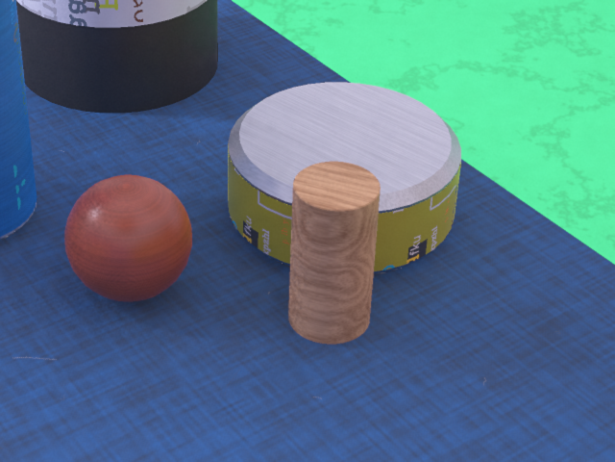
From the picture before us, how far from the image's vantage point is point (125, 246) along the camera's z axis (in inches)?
16.72

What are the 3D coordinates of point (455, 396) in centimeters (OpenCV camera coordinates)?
(4.7, 5.3, 42.0)

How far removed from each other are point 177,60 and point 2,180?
11.6 cm

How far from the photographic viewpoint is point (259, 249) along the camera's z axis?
0.470 m

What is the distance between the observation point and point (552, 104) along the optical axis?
204.4cm

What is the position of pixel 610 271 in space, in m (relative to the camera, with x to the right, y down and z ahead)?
(0.109, 0.015, 0.475)

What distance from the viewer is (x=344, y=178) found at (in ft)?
1.377

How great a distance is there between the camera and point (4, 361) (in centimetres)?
42.6

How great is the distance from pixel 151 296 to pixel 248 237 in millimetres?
47

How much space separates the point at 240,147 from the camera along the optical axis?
46.9 centimetres

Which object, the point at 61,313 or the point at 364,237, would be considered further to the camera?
the point at 61,313

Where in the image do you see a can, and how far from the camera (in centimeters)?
(355, 136), 47.7 centimeters

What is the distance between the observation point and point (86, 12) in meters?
0.524

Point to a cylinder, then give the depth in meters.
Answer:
(332, 251), 0.415 meters

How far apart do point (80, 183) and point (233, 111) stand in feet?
0.264

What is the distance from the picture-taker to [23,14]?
1.779 feet

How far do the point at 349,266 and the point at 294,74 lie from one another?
0.600ft

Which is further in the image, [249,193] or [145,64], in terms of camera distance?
[145,64]

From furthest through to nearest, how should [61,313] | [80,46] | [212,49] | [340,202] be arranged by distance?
[212,49] → [80,46] → [61,313] → [340,202]
